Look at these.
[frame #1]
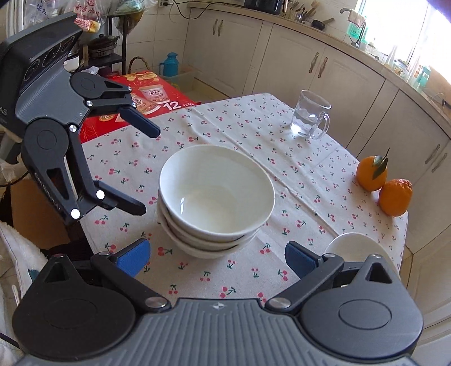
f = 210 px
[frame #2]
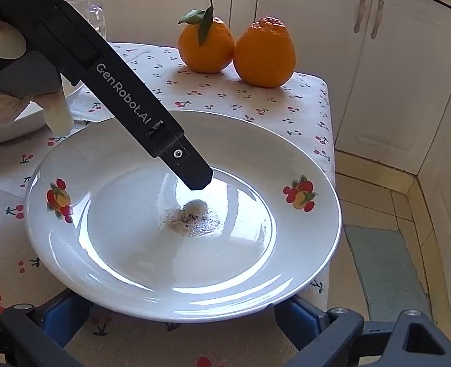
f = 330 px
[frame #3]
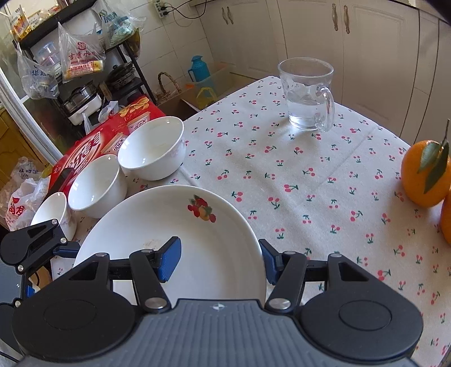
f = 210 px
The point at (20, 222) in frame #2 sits 0.184 meters from the camera.
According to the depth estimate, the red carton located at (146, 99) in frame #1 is 0.497 meters from the camera.
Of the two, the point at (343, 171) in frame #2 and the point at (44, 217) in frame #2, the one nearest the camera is the point at (44, 217) in frame #2.
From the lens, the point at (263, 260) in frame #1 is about 0.253 meters away.
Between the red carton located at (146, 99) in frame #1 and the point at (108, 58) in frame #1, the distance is 1.004 meters.
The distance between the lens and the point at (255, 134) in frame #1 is 0.427 meters.
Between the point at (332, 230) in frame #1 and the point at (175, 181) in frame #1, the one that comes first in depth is the point at (175, 181) in frame #1.
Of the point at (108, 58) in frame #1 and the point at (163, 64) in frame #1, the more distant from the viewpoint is the point at (163, 64) in frame #1.
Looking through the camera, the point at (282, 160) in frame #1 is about 0.392 meters away.
